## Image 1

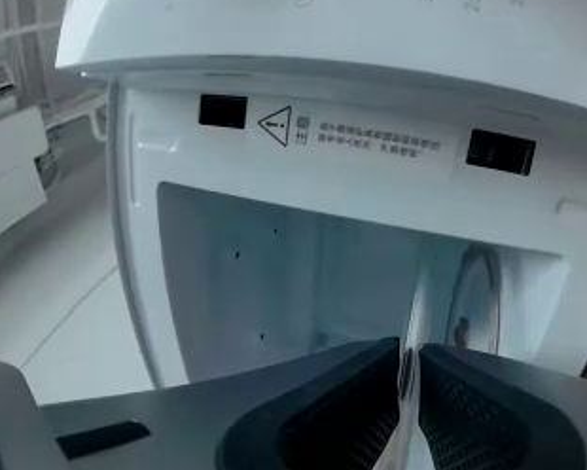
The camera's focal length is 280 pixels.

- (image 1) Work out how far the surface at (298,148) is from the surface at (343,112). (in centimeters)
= 2
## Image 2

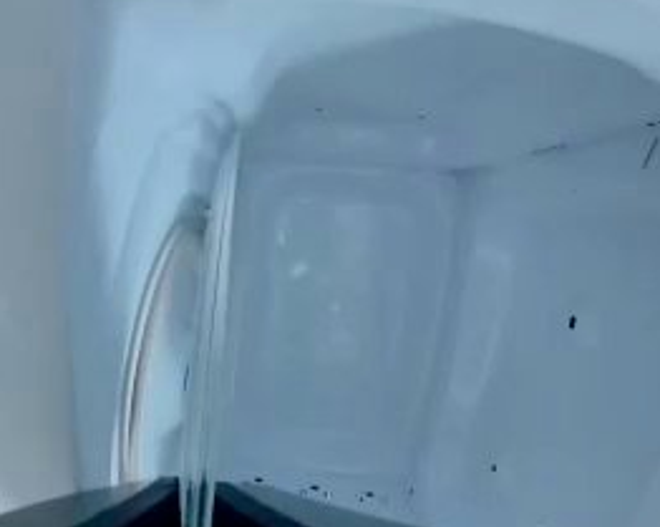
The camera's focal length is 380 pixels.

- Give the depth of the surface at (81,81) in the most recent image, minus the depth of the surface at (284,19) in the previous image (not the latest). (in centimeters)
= 2
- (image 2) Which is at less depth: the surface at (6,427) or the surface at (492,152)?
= surface at (6,427)
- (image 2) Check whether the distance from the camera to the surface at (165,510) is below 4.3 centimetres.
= no
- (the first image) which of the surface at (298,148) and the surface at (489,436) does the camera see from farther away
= surface at (298,148)
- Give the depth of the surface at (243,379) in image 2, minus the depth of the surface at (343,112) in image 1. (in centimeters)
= 24
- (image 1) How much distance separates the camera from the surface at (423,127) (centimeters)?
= 7
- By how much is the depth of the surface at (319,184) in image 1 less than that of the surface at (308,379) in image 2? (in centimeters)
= 24
